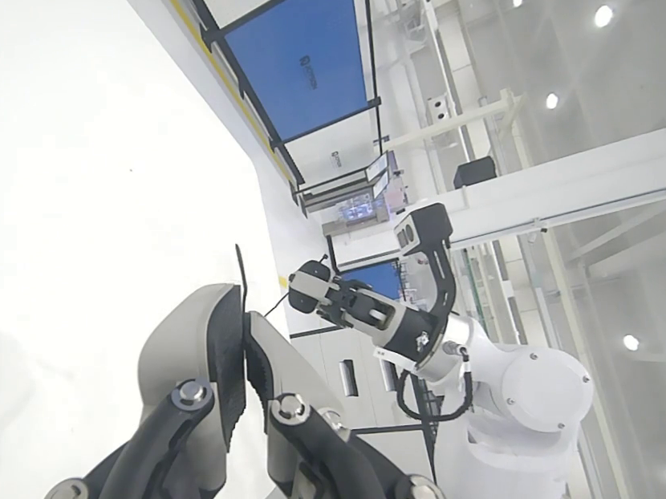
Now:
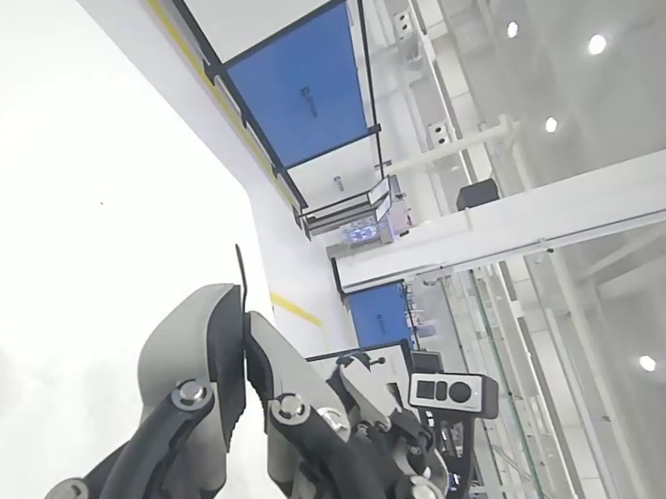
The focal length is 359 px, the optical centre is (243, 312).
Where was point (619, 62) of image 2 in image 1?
[624, 36]
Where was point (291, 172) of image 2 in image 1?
[289, 146]
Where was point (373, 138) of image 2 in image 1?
[372, 112]
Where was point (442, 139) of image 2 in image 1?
[441, 115]
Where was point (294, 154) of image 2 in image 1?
[292, 127]
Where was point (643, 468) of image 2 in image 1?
[621, 442]
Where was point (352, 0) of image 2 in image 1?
out of view
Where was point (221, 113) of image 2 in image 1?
[219, 83]
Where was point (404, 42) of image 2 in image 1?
[406, 10]
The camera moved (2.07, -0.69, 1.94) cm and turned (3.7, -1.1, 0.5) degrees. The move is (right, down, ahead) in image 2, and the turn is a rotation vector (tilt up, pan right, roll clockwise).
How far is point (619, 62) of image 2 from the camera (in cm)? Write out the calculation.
Same point in image 1: (624, 36)
Lens distortion: too large to triangulate
Depth ≈ 307.9 cm
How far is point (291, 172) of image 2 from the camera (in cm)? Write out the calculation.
Same point in image 1: (289, 146)
Lens distortion: small
Without the rotation = (289, 146) rotated by (-3.7, 1.1, -0.5) degrees = (293, 173)
Shift in x = 293 - 291 = 2 px, too small to triangulate
Depth ≈ 355.0 cm
